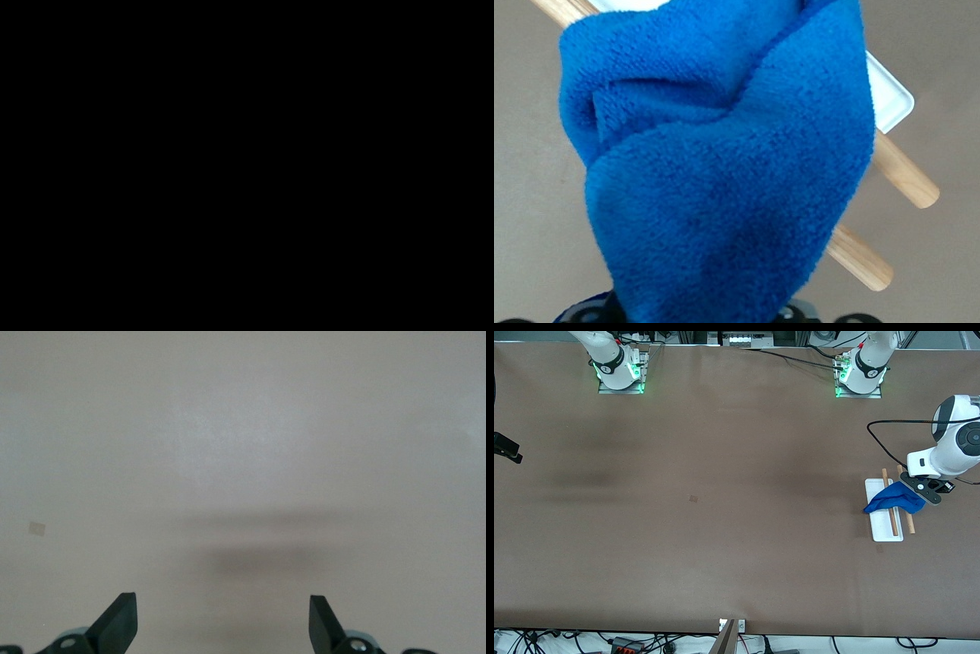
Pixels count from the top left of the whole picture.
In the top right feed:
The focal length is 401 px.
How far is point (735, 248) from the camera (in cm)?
10.8
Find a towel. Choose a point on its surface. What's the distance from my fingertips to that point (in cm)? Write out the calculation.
Where the fingertips would meet: at (698, 280), depth ≈ 16.4 cm
Towel: at (721, 187), depth ≈ 10.7 cm
Ahead = object depth - fingertip depth = 10.7 - 16.4 = -5.7 cm
Right of the fingertips ≈ 1.0 cm
Down from the fingertips ≈ -4.7 cm
Distance = sqrt(ahead^2 + right^2 + down^2) = sqrt((-5.7)^2 + 1.0^2 + (-4.7)^2) = 7.5 cm
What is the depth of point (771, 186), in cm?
10.9
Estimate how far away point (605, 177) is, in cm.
10.7
